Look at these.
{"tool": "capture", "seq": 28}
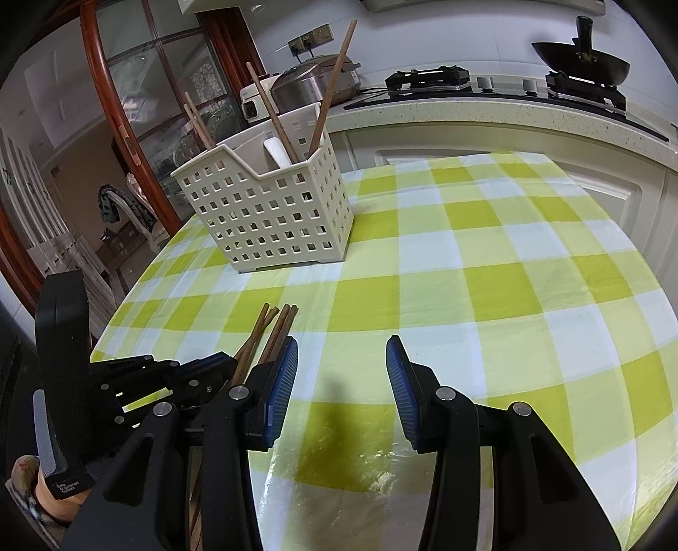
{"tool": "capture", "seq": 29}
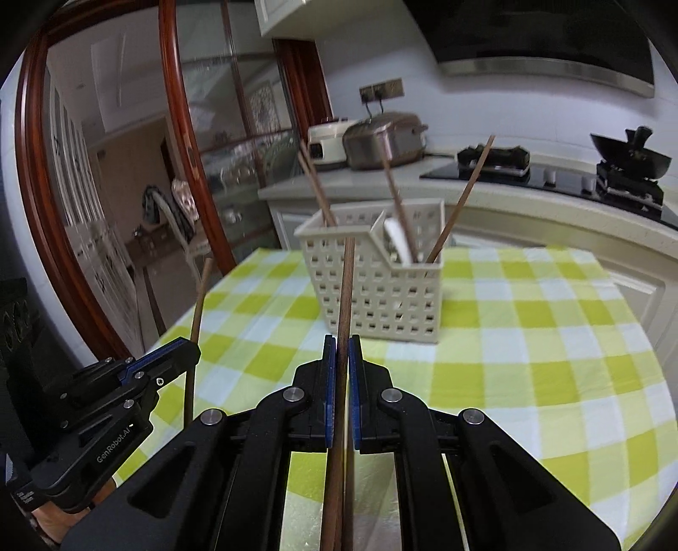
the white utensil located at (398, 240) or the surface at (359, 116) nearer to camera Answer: the white utensil located at (398, 240)
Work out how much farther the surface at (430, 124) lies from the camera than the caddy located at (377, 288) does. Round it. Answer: 71 centimeters
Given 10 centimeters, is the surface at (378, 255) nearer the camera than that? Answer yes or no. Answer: no
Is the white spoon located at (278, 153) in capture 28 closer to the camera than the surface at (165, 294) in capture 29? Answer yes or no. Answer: yes
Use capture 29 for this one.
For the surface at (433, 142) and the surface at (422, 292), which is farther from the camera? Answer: the surface at (433, 142)
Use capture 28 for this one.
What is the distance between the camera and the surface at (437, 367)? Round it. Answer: 15 centimeters
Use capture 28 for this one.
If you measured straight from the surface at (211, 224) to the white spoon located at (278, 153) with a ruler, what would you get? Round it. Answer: 10 centimeters
